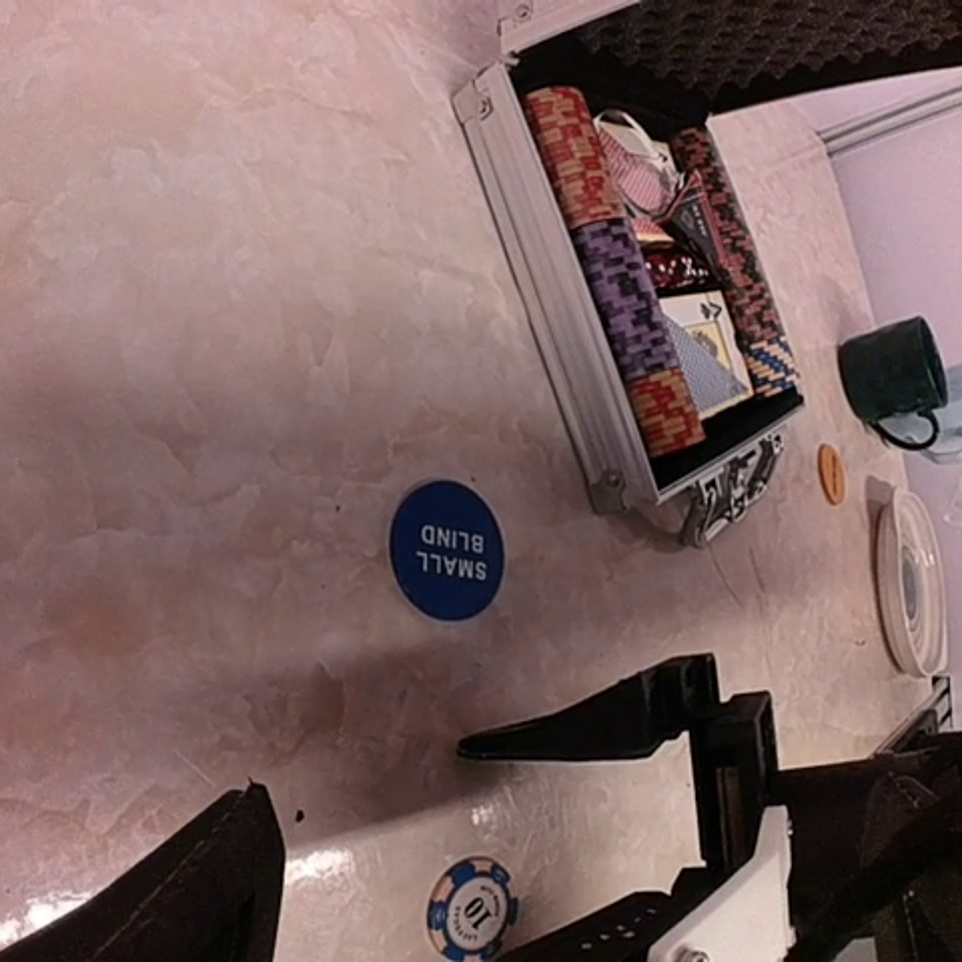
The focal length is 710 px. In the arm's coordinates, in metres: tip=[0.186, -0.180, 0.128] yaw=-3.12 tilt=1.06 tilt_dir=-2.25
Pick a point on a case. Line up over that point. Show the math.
Case: pixel (608, 49)
Spot straight below the gripper: (233, 752)
Gap right in the picture ~ 0.124 m
Gap up in the picture ~ 0.321 m
Picture right, in the arm's axes = (cos(yaw), sin(yaw)) = (cos(-3.12), sin(-3.12)) = (-1.000, -0.022)
Picture up, in the arm's axes = (-sin(yaw), cos(yaw)) = (0.022, -1.000)
Move = gap right * picture right + gap up * picture up = 0.124 * (-1.000, -0.022) + 0.321 * (0.022, -1.000) = (-0.117, -0.324) m
New position = tip + move = (0.186, -0.180) + (-0.117, -0.324) = (0.069, -0.504) m
Length of the move = sqrt((-0.117)**2 + (-0.324)**2) = 0.344 m
Lined up to begin with (within 0.02 m)? 0.344 >= 0.02, so no
